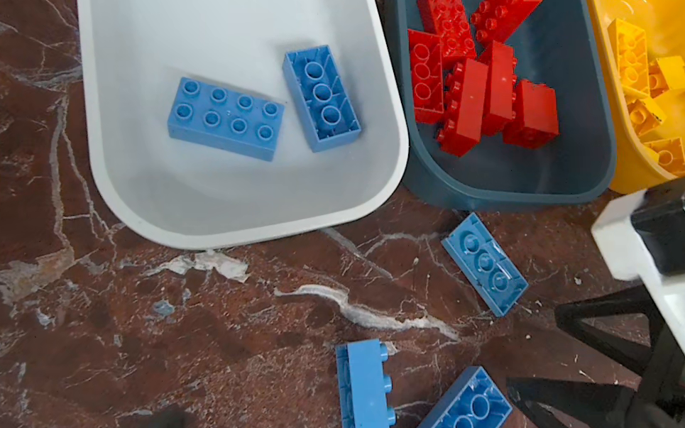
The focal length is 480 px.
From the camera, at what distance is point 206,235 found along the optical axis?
0.242 meters

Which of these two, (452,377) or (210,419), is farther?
(452,377)

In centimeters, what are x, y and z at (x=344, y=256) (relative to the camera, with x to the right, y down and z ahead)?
(0.4, 2.5, 32.4)

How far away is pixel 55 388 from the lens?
273 millimetres

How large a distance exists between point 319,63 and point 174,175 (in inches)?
4.50

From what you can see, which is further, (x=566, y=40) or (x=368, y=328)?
(x=566, y=40)

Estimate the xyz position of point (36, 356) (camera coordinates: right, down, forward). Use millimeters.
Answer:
(-152, 66, 275)

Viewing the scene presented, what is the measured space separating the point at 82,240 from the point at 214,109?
99 millimetres

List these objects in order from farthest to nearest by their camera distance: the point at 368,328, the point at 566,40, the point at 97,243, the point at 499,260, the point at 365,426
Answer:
the point at 566,40 > the point at 499,260 > the point at 368,328 > the point at 97,243 > the point at 365,426

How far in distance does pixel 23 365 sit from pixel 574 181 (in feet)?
1.163

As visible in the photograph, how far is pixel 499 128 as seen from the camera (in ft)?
1.179

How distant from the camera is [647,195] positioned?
19.2 cm

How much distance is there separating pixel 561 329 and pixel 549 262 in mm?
59

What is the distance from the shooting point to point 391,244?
0.334 meters

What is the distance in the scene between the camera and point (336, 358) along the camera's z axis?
0.999 feet

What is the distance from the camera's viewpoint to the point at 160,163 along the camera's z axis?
308 mm

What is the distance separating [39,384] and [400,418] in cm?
19.5

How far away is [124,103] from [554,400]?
289mm

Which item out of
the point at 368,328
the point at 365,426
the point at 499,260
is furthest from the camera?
the point at 499,260

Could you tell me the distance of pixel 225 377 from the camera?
0.291m

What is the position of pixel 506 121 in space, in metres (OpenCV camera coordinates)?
(0.127, -0.066, 0.348)

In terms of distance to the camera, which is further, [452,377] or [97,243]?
[452,377]

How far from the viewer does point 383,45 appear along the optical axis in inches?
11.56
